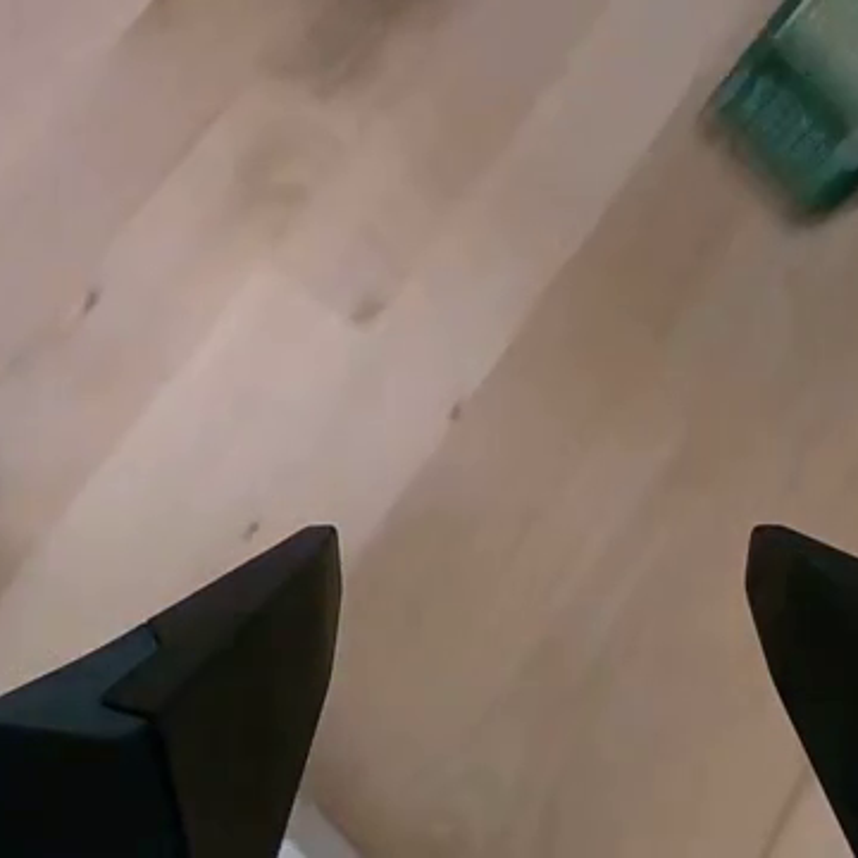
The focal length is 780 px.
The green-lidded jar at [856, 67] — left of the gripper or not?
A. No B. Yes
A
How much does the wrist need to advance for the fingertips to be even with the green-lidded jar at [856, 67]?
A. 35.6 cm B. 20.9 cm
B
